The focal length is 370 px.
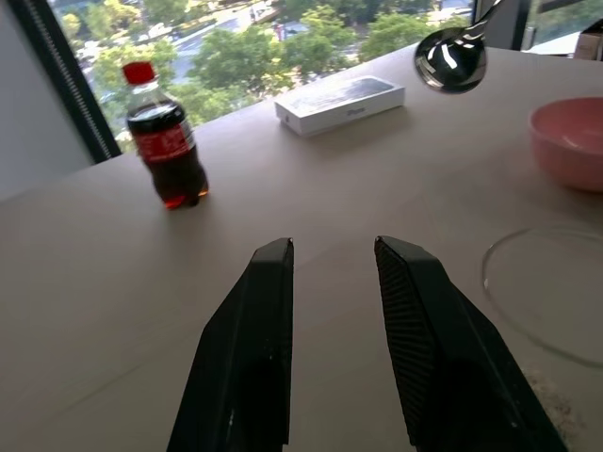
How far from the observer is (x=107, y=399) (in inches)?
9.06

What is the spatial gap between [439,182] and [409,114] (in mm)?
177

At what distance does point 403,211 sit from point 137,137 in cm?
24.9

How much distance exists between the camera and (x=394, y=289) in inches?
3.17

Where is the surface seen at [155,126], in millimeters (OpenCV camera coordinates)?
(-135, -91, 332)

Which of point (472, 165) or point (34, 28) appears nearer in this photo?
point (472, 165)

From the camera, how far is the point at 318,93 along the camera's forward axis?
0.539m

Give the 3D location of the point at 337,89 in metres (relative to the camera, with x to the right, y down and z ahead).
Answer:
(0.046, -0.201, 0.539)

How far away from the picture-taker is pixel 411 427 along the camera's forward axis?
7.1 cm

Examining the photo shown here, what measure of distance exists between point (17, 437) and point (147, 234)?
188 mm

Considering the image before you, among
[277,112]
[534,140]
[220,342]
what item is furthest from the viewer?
[277,112]

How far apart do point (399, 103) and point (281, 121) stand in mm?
168

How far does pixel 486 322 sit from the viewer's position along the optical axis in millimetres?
65

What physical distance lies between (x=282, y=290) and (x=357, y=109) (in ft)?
1.557

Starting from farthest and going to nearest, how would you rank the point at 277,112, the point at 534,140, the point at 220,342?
1. the point at 277,112
2. the point at 534,140
3. the point at 220,342

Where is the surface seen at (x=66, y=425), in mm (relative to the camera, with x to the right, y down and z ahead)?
(-145, 120, 221)

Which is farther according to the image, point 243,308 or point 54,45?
point 54,45

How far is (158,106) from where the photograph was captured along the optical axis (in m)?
0.337

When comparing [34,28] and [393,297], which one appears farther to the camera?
[34,28]

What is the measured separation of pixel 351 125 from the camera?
49.6 centimetres

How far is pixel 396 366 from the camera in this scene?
3.10 inches

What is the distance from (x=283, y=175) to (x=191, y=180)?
10.0 centimetres

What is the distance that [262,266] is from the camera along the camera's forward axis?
7.7 centimetres
